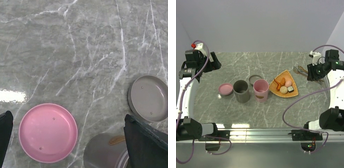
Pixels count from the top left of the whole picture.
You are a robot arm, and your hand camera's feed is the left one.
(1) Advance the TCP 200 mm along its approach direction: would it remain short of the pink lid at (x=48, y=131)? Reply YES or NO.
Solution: NO
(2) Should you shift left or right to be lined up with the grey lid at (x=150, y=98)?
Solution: My answer: right.
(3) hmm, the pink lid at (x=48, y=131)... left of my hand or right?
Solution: Left.
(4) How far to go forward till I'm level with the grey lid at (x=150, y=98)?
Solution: Roughly 8.4 in.
